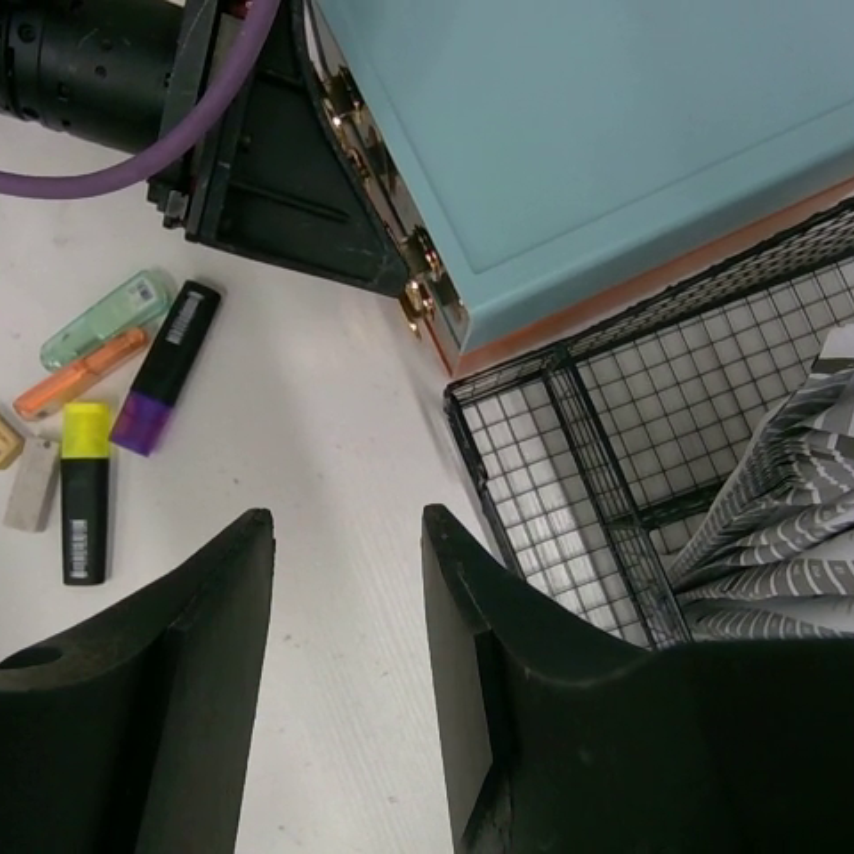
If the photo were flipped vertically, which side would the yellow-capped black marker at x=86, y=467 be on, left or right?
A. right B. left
B
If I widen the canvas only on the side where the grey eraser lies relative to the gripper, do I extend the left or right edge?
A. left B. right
A
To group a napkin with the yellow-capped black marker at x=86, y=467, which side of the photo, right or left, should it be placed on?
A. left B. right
A
